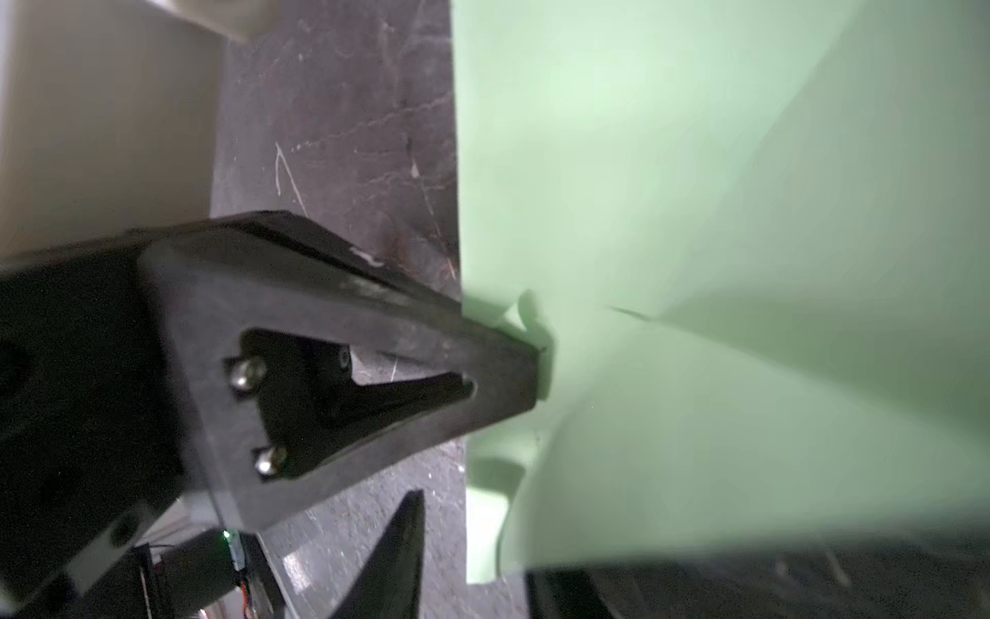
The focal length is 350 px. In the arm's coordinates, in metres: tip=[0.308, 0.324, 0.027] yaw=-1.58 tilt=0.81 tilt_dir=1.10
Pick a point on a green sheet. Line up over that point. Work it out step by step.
Green sheet: at (723, 177)
Where the gripper would land: (500, 485)
Error right in the image: about 0.049 m
Error up in the image: about 0.075 m
Image right, in the arm's axes = (cos(yaw), sin(yaw)) = (cos(-1.58), sin(-1.58)) = (-0.009, -1.000)
Image up, in the arm's axes = (-sin(yaw), cos(yaw)) = (1.000, -0.009)
Move = error right * image right + error up * image up = 0.049 * (-0.009, -1.000) + 0.075 * (1.000, -0.009) = (0.075, -0.050) m
Goal = tip + move = (0.308, 0.324) + (0.075, -0.050) = (0.383, 0.274) m
Distance to move = sqrt(0.075^2 + (-0.050)^2) = 0.090 m
Already lined up (within 0.02 m)? 0.090 >= 0.02, so no
